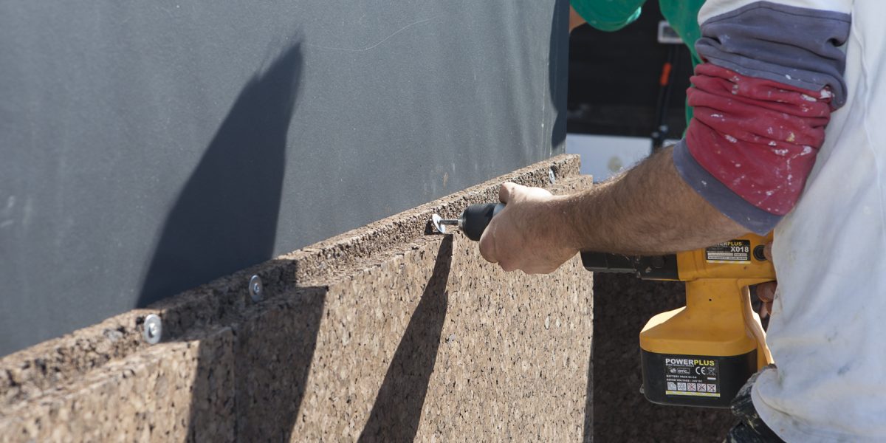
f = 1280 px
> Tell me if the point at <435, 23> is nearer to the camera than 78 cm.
nope
